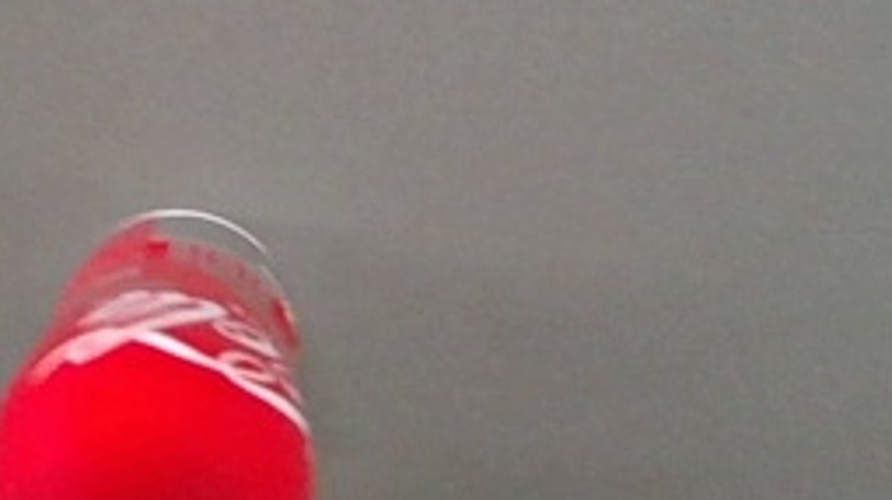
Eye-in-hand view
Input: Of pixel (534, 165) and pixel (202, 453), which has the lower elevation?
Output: pixel (534, 165)
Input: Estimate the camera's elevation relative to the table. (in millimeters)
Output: 303 mm
